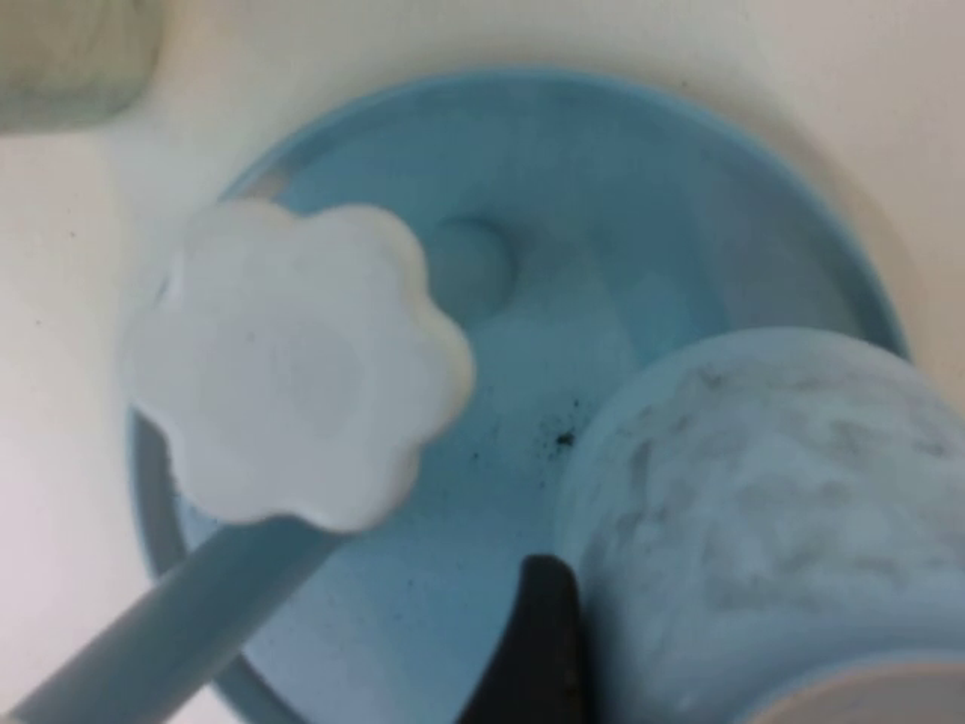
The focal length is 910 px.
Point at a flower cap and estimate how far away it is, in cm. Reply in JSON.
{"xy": [296, 370], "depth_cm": 8.6}
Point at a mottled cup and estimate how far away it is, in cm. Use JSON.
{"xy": [754, 513], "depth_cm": 9.0}
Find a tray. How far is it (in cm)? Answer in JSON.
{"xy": [603, 166], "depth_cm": 20.9}
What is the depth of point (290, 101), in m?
0.23
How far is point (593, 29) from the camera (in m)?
0.21
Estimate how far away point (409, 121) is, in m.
0.21
